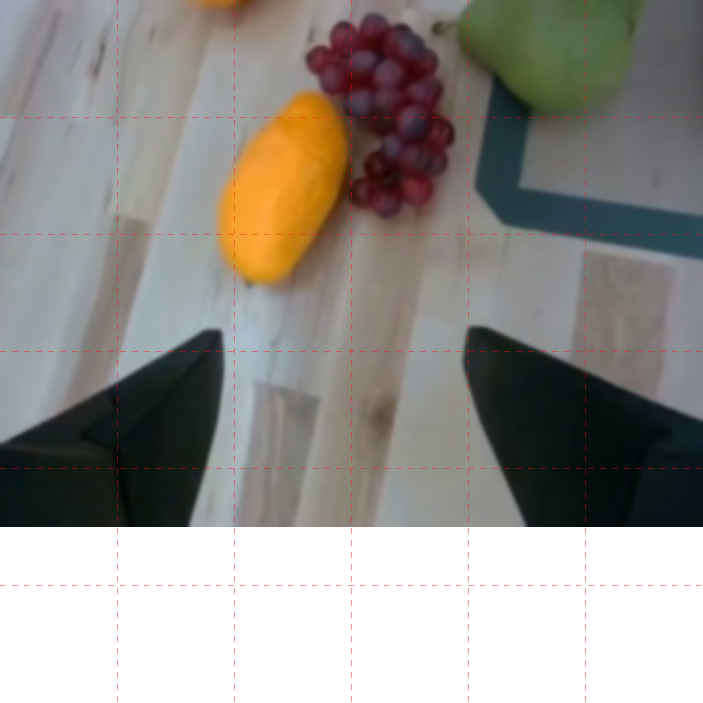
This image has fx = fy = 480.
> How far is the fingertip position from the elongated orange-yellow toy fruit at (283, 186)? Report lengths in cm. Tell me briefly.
Roughly 16.3 cm.
